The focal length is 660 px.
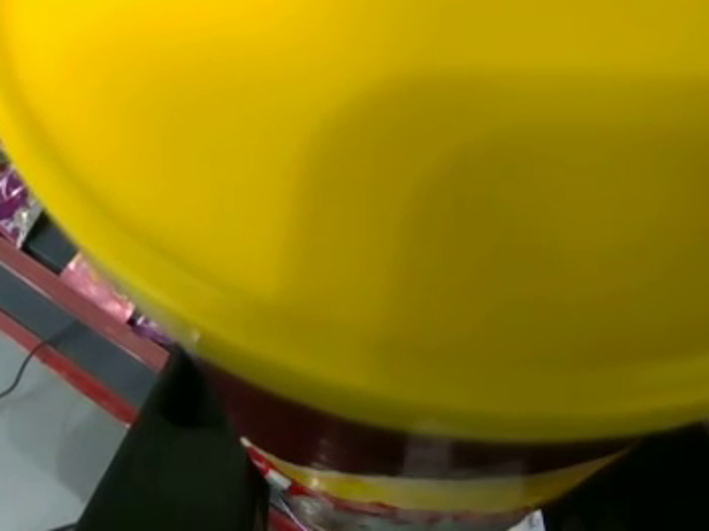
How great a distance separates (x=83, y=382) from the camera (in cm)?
114.5

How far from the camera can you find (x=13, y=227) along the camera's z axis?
814mm

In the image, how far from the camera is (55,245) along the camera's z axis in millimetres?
815

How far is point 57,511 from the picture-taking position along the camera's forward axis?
3.729 ft

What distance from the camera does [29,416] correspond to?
1201 mm

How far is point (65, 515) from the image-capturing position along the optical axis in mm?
1137

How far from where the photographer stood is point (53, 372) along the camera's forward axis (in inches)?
48.46
